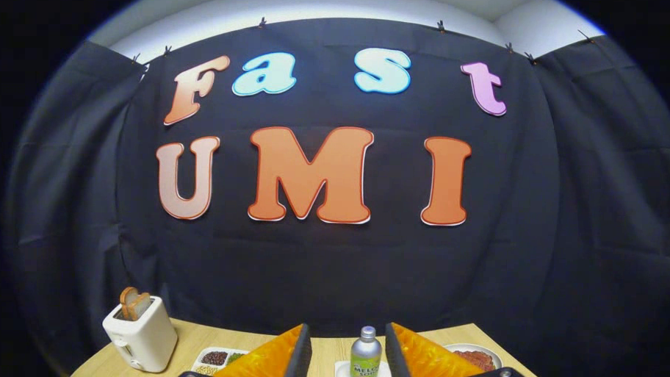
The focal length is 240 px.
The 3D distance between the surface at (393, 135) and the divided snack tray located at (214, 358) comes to 84.3 centimetres.
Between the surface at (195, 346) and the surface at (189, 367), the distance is 10.5 centimetres.
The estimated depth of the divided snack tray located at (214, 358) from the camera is 39.1 centimetres.
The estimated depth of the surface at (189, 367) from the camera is 33.9 centimetres.
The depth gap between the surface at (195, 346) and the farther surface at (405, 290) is 20.9 centimetres.
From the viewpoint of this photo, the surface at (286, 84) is 71.4 centimetres away.
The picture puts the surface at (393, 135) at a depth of 67.1 centimetres.
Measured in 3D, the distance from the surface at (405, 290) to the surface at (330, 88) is 75.3 centimetres.
